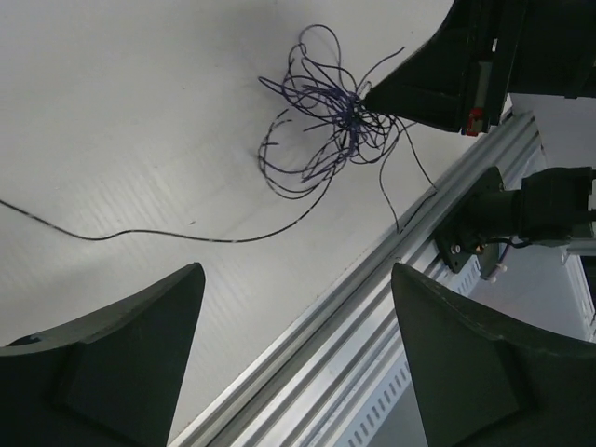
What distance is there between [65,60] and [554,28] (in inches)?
11.52

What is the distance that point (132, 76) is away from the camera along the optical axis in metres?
0.26

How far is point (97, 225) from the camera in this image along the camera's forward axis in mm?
245

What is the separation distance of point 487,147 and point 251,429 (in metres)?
0.53

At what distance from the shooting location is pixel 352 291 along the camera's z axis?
0.38 meters

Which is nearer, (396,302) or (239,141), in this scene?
(396,302)

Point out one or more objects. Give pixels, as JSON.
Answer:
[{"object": "cables", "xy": [326, 130]}]

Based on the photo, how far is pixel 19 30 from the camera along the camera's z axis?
0.742 feet

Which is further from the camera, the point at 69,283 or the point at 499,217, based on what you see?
the point at 499,217

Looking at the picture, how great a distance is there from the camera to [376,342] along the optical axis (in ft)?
1.31

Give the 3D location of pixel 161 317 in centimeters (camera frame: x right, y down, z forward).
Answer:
(-3.7, 2.4, 10.7)

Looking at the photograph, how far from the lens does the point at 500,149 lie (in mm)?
589

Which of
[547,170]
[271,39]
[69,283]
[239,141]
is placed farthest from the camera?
[547,170]

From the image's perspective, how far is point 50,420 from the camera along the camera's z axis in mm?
64

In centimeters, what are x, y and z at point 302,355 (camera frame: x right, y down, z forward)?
(1.3, 11.5, 34.3)

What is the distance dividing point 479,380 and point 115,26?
0.996ft

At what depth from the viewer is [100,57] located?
0.25 m

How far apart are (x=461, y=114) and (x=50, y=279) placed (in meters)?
0.29
